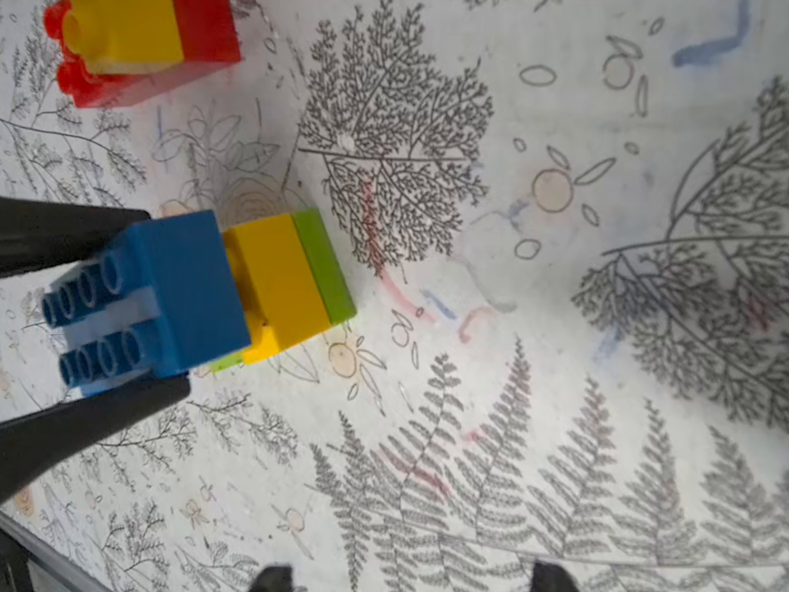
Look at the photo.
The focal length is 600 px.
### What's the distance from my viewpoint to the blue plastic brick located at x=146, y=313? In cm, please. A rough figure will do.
about 13 centimetres

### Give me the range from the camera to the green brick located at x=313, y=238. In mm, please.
about 166 millimetres

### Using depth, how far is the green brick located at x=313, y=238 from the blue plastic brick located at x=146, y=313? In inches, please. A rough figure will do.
about 2 inches

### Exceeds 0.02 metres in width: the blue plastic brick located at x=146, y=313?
yes

